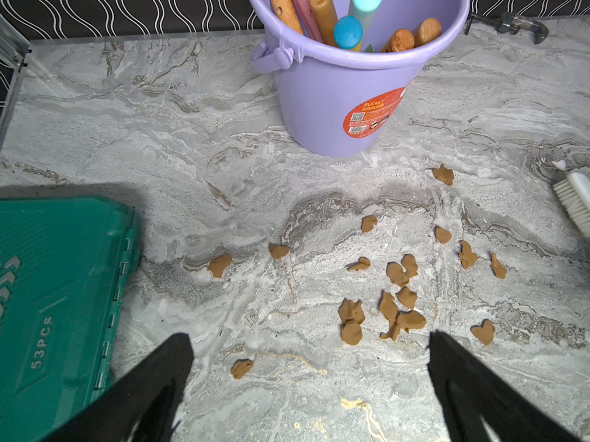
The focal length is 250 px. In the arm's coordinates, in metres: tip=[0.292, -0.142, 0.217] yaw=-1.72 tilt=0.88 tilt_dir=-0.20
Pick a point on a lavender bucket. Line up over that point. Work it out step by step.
Lavender bucket: at (332, 107)
Going straight down, the gripper lands at: (302, 332)
Gap right in the picture ~ 0.027 m
Gap up in the picture ~ 0.200 m
Picture right, in the arm's axes = (cos(yaw), sin(yaw)) = (cos(-1.72), sin(-1.72)) = (-0.149, -0.989)
Picture up, in the arm's axes = (-sin(yaw), cos(yaw)) = (0.989, -0.149)
Move = gap right * picture right + gap up * picture up = 0.027 * (-0.149, -0.989) + 0.200 * (0.989, -0.149) = (0.194, -0.057) m
Target = tip + move = (0.292, -0.142) + (0.194, -0.057) = (0.486, -0.199) m
Length of the move = sqrt(0.194**2 + (-0.057)**2) = 0.202 m
Already lined up (within 0.02 m)? 0.202 >= 0.02, so no
